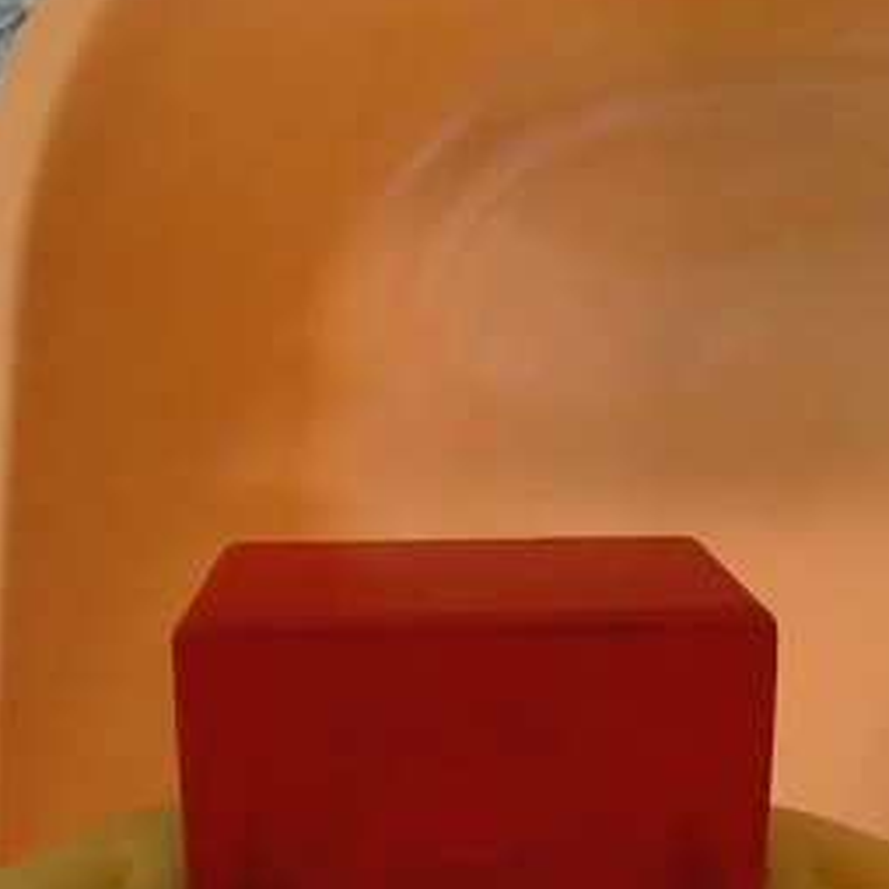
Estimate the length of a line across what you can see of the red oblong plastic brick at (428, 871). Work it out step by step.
Actual size ≈ 2.9 cm
Endpoints: (190, 871), (761, 871)
Size in pixels = 761 - 190 = 571 px
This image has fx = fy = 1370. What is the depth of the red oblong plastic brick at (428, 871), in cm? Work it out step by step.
Distance from the camera = focal length × actual size / size in pixels = 1370 × 2.9 / 571 = 7.0 cm
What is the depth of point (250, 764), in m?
0.068
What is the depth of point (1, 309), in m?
0.112
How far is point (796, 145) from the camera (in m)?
0.151
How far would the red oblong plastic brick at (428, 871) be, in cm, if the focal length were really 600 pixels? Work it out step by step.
Distance from the camera = focal length × actual size / size in pixels = 600 × 2.9 / 571 = 3.0 cm
